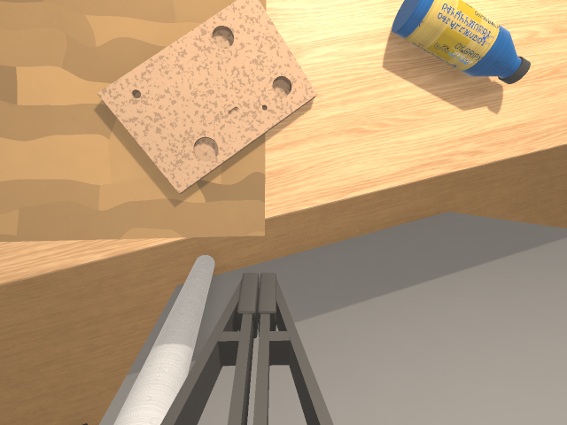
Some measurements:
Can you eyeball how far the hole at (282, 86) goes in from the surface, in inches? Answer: 0.4in.
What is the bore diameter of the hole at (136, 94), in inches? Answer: 0.4in.
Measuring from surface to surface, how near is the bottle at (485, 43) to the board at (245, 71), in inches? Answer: 4.8in.
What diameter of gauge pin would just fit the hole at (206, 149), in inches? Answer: 1.1in.
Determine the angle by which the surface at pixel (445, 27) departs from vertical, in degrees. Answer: 50 degrees.
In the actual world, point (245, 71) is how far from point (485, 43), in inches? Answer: 11.1in.
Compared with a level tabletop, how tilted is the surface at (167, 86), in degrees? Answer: 0 degrees.
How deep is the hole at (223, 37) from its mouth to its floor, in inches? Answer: 0.3in.
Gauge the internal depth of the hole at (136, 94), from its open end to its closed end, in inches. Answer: 0.3in.
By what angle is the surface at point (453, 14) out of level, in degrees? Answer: 12 degrees.
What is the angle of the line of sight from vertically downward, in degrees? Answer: 12 degrees.
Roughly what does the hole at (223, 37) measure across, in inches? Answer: 0.9in.
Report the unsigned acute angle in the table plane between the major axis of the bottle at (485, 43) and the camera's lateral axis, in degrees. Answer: 21 degrees.
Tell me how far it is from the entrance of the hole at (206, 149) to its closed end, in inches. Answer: 0.3in.
